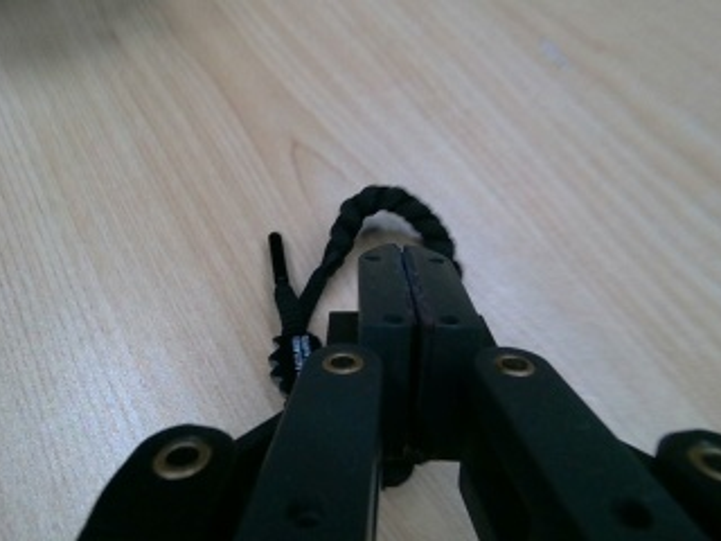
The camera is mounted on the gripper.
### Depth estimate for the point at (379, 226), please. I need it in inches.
Approximately 5.9in.

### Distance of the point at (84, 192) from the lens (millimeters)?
Estimated at 152mm.

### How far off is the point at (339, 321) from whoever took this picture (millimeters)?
The camera is 90mm from the point at (339, 321).

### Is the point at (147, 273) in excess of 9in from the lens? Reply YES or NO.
NO

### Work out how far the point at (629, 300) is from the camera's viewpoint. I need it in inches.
Roughly 5.5in from the viewpoint.

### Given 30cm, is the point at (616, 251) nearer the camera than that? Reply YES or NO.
YES

